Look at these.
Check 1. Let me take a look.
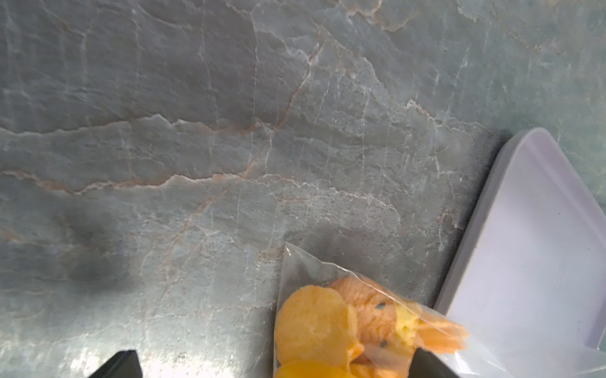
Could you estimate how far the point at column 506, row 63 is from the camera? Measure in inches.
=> 8.6 in.
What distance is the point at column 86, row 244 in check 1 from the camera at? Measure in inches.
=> 3.8 in.
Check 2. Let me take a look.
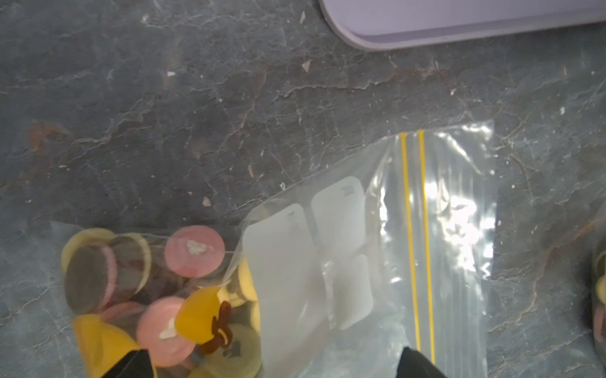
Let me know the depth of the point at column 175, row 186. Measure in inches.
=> 6.3 in.
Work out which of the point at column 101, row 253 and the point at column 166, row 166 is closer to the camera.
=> The point at column 101, row 253.
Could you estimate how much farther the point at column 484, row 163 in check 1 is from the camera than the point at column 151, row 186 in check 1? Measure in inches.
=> 4.8 in.
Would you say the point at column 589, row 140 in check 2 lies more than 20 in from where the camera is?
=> No.
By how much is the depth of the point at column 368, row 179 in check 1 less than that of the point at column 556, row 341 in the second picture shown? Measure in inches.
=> 3.3 in.
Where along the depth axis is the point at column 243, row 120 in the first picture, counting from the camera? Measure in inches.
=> 4.8 in.
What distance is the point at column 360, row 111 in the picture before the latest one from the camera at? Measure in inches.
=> 6.1 in.
